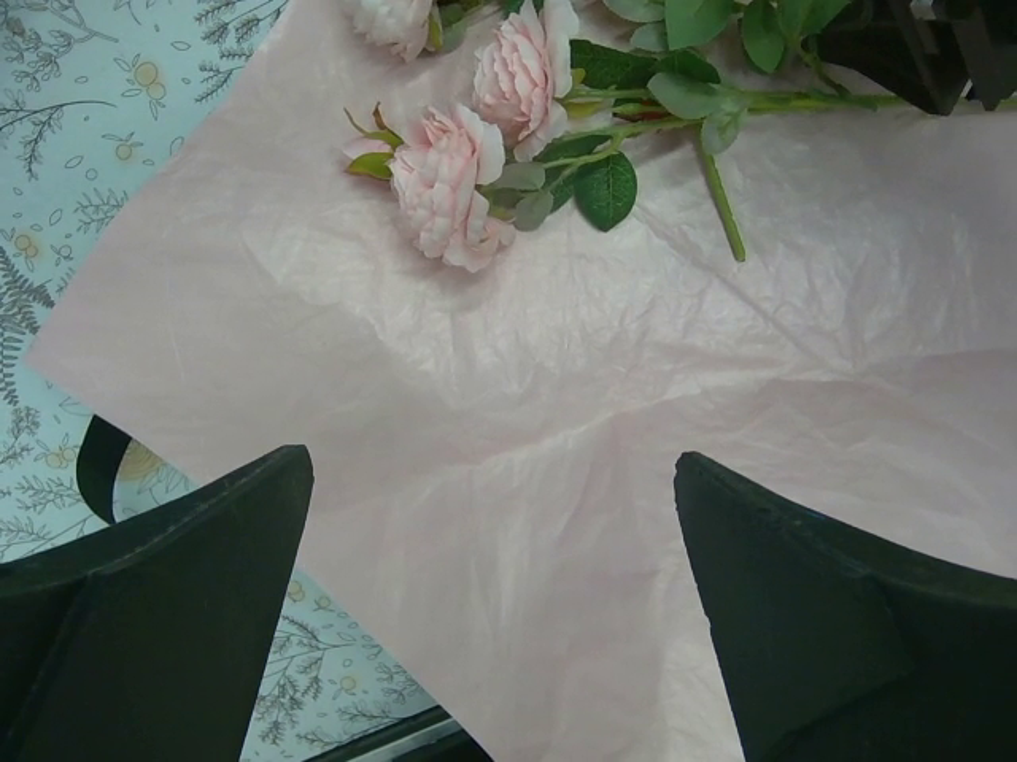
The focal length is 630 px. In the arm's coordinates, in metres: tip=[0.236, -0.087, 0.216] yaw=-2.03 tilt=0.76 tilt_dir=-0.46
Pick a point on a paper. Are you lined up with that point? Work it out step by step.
Paper: pixel (496, 421)
Going straight down, the gripper lands at: (494, 378)
Offset right in the image ≈ 0.001 m
Offset up in the image ≈ -0.024 m
Image right, in the arm's axes = (cos(yaw), sin(yaw)) = (cos(-2.03), sin(-2.03)) = (-0.443, -0.896)
Image up, in the arm's axes = (-sin(yaw), cos(yaw)) = (0.896, -0.443)
Move = offset right × image right + offset up × image up = 0.001 × (-0.443, -0.896) + (-0.024) × (0.896, -0.443) = (-0.022, 0.010) m
New position = tip + move = (0.236, -0.087) + (-0.022, 0.010) = (0.214, -0.077) m
Length of the move = √((-0.022)² + 0.010²) = 0.024 m
Lined up (within 0.02 m)? 0.024 ≥ 0.02, so no
